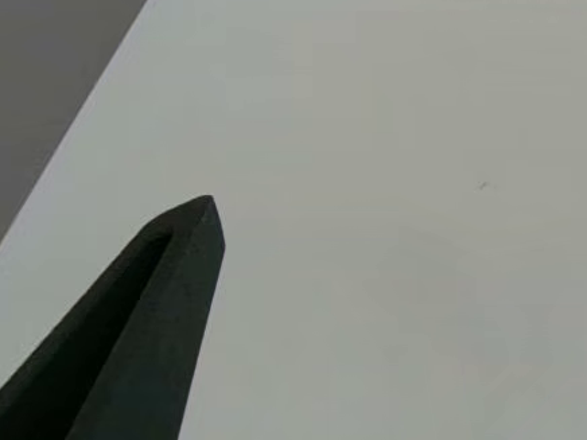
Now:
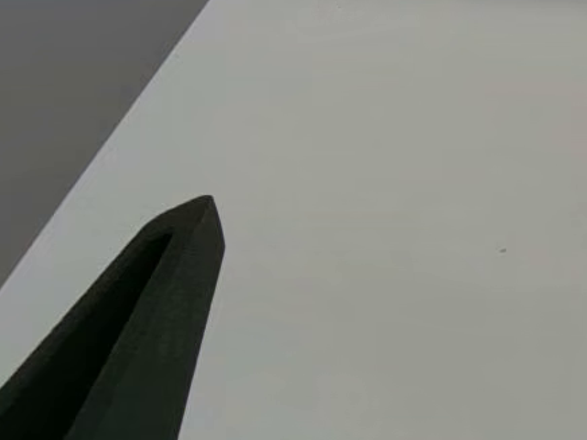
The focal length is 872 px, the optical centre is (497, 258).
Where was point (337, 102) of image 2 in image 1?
[316, 44]
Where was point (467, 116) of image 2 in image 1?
[445, 52]
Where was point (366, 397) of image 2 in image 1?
[359, 332]
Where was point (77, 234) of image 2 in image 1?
[71, 187]
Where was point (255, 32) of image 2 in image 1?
out of view
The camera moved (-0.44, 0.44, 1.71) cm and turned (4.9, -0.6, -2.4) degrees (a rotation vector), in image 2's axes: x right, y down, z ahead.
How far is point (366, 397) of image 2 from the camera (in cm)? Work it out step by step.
In image 1: (359, 332)
Lens distortion: small
Without the rotation = (359, 332) rotated by (-4.9, 0.6, 2.4) degrees = (362, 402)
Disparity in y = 402 - 397 = 5 px, too small to triangulate
Depth ≈ 36.7 cm
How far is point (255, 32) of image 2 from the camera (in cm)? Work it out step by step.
In image 1: out of view, so can't triangulate
Depth ≈ 60.7 cm
